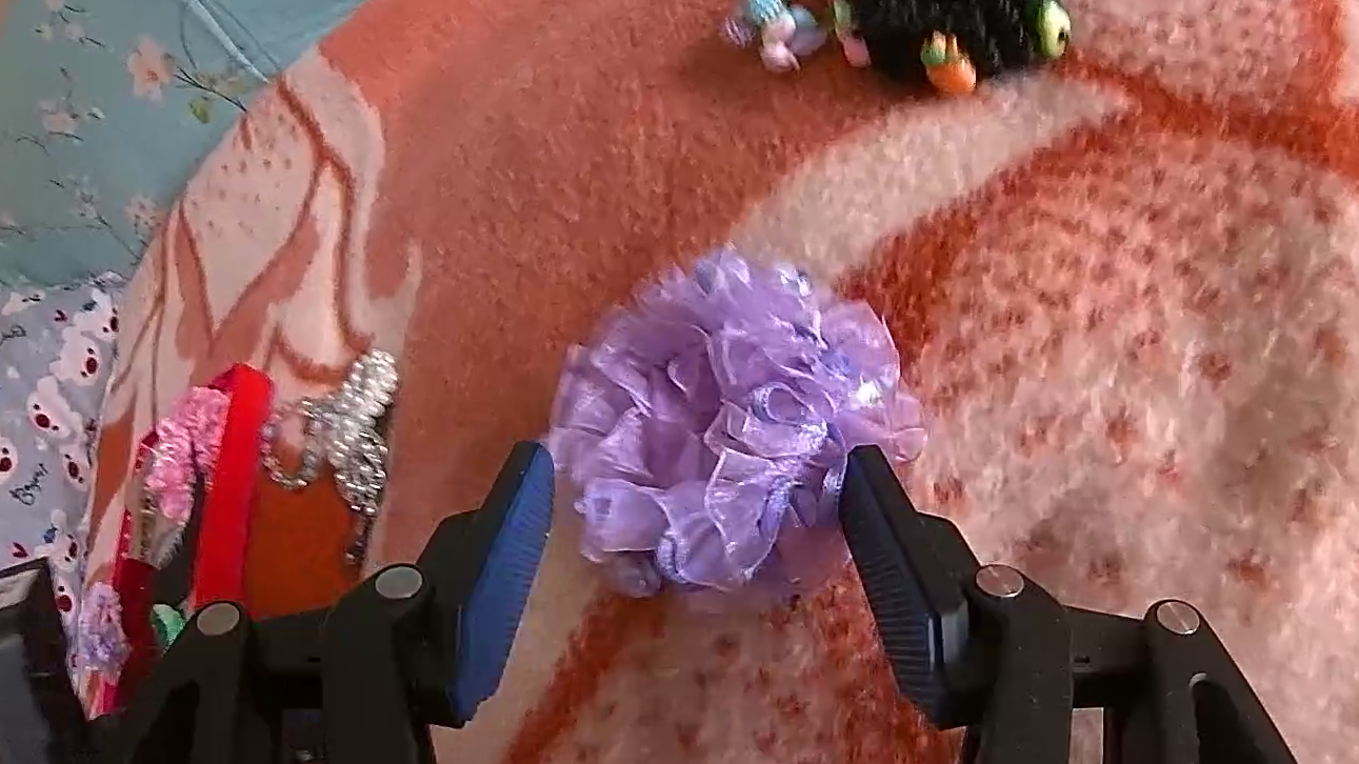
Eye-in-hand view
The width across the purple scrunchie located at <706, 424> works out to 6.8 cm.
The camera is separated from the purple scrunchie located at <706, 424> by 12.3 cm.
